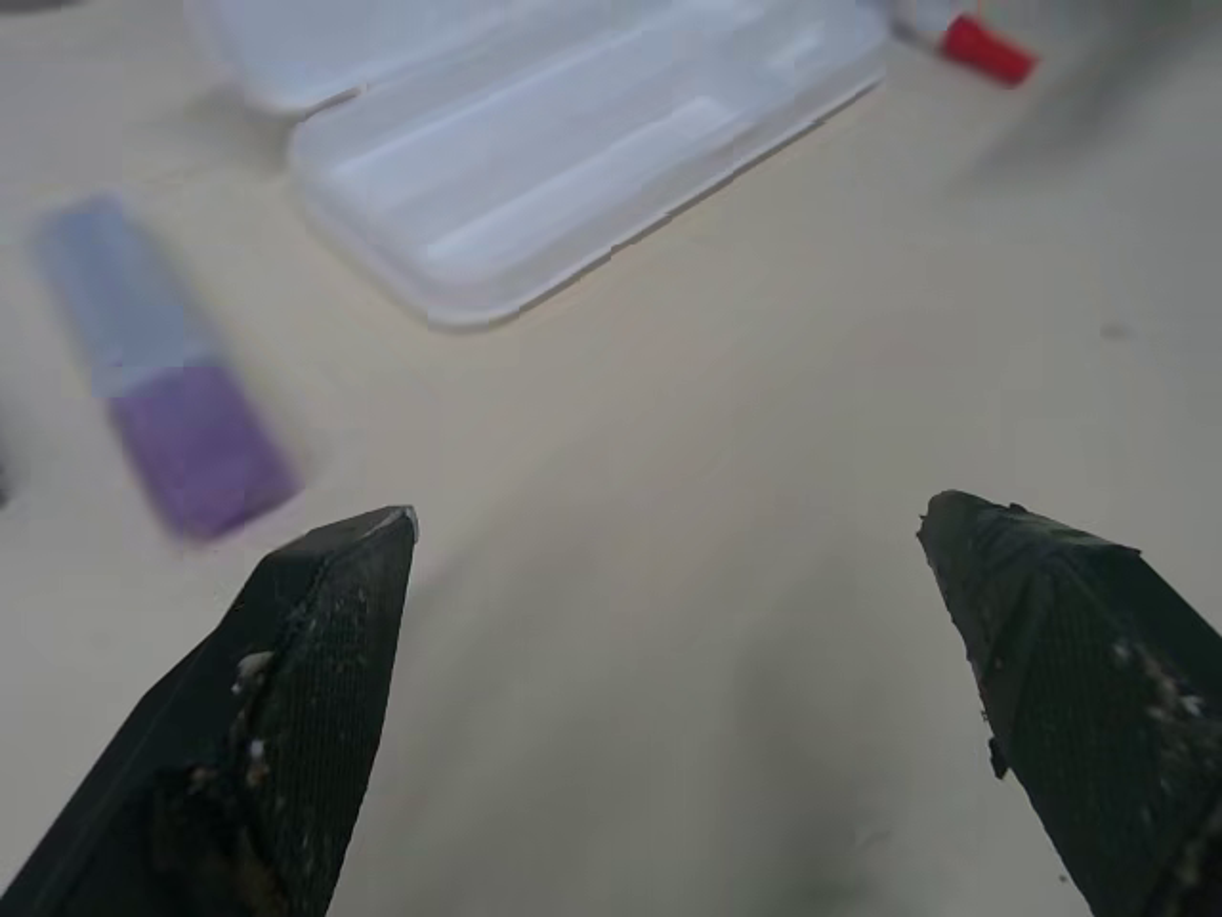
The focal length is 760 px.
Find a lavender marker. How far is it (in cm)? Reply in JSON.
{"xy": [214, 472], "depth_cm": 15.8}
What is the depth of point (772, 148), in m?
0.241
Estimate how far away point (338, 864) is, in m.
0.073
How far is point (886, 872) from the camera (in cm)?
11.1
